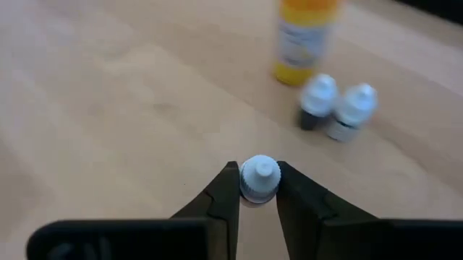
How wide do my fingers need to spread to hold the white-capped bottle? The white-capped bottle is roughly 1.5 centimeters across.
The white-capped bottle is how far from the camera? Looking through the camera, the white-capped bottle is about 8.4 centimeters away.
